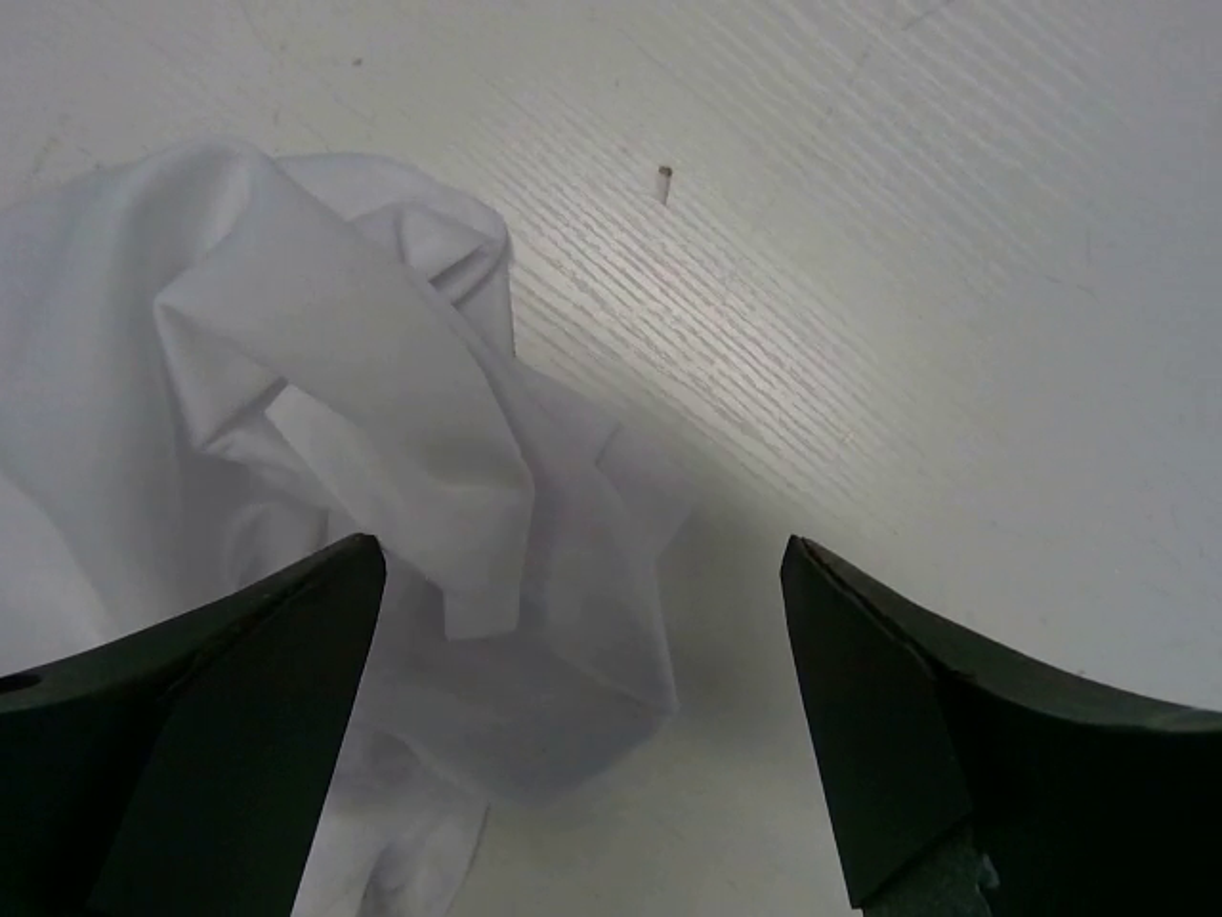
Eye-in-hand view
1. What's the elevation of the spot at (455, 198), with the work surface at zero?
approx. 0.0 centimetres
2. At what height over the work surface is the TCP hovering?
approx. 6.0 centimetres
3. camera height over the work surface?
approx. 20.7 centimetres
